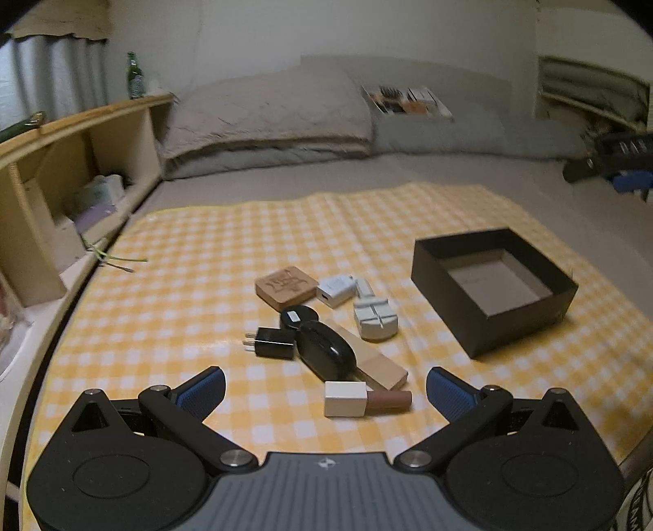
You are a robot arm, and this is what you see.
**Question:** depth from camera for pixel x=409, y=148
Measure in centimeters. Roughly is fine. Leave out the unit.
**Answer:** 101

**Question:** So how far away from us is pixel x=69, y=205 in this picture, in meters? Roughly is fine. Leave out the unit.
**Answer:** 0.64

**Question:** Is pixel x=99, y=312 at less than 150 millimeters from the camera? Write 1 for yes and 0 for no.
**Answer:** 0

